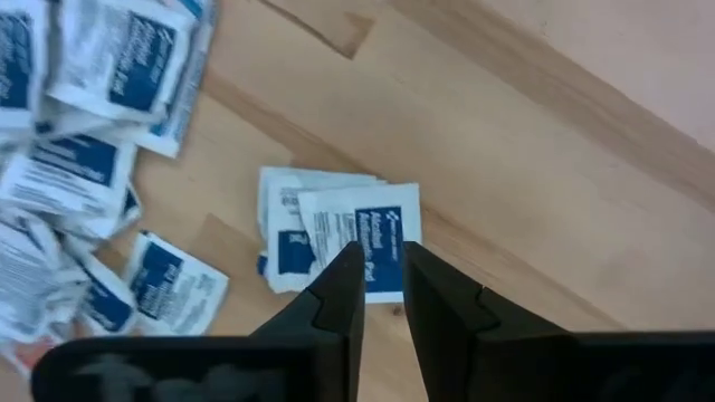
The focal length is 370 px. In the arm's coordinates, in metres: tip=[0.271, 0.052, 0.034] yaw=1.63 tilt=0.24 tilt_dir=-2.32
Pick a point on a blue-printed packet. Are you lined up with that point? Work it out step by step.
Blue-printed packet: pixel (356, 228)
Spot straight below the gripper: (400, 226)
Gap right in the picture ≈ -0.018 m
Gap up in the picture ≈ -0.002 m
Picture right, in the arm's axes = (cos(yaw), sin(yaw)) = (cos(1.63), sin(1.63)) = (-0.059, 0.998)
Picture up, in the arm's axes = (-sin(yaw), cos(yaw)) = (-0.998, -0.059)
Move = gap right · picture right + gap up · picture up = -0.018 · (-0.059, 0.998) + (-0.002) · (-0.998, -0.059) = (0.003, -0.018) m
Goal = tip + move = (0.271, 0.052) + (0.003, -0.018) = (0.274, 0.034) m
Length of the move = √(0.003² + (-0.018)²) = 0.018 m
Lined up (within 0.02 m)? 0.018 < 0.02, so yes
